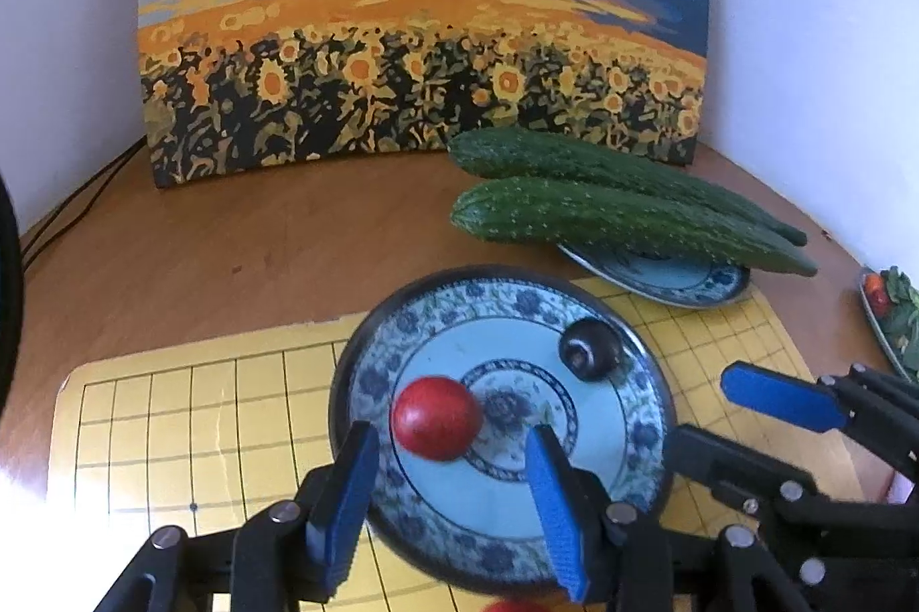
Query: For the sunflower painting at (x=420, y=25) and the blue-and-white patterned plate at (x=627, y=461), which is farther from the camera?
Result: sunflower painting
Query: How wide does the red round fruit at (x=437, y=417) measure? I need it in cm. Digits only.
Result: 3.2
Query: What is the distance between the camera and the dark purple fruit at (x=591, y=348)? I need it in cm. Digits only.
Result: 16.6
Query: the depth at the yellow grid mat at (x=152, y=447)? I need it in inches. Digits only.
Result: 5.5
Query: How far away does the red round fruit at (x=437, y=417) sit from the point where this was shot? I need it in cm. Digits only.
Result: 13.6
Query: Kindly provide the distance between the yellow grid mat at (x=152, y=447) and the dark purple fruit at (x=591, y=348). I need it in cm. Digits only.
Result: 19.7
